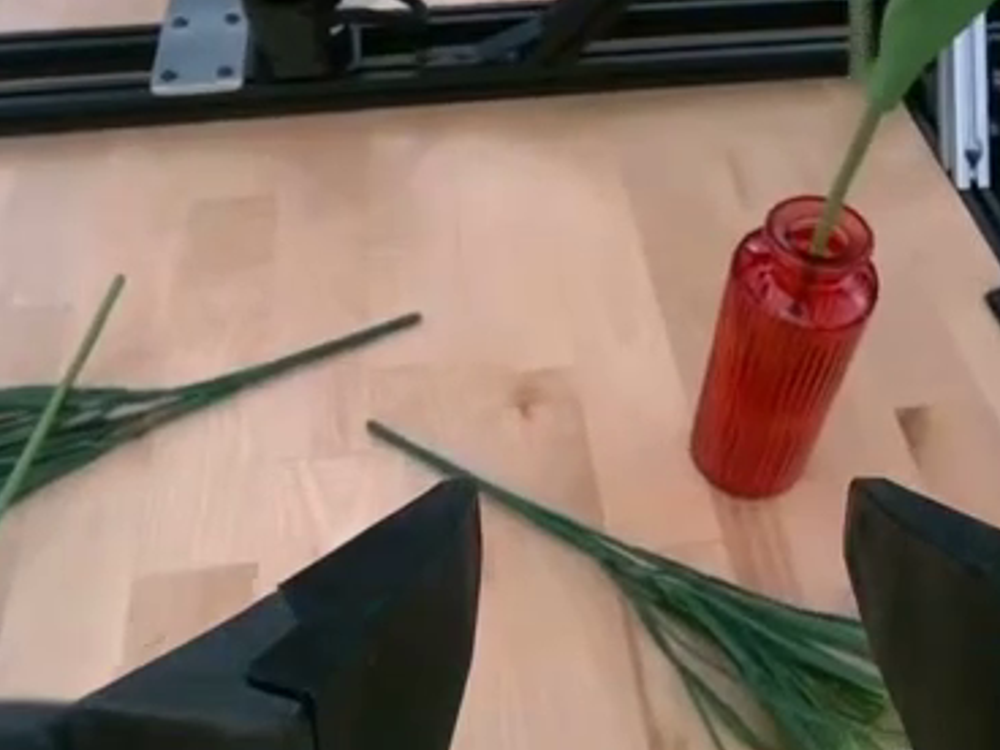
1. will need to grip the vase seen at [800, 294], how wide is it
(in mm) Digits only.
48
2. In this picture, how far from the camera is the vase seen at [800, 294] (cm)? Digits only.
29.1
